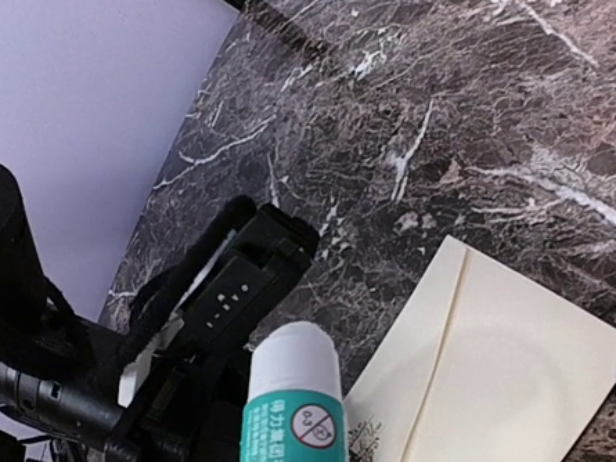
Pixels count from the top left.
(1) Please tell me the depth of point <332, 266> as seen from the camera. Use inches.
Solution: 11.3 inches
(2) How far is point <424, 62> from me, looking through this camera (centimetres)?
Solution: 30.1 centimetres
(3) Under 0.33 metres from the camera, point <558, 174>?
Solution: Yes
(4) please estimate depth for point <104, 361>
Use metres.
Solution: 0.184 metres
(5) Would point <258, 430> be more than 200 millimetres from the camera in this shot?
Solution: No
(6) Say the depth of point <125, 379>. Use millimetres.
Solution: 165 millimetres
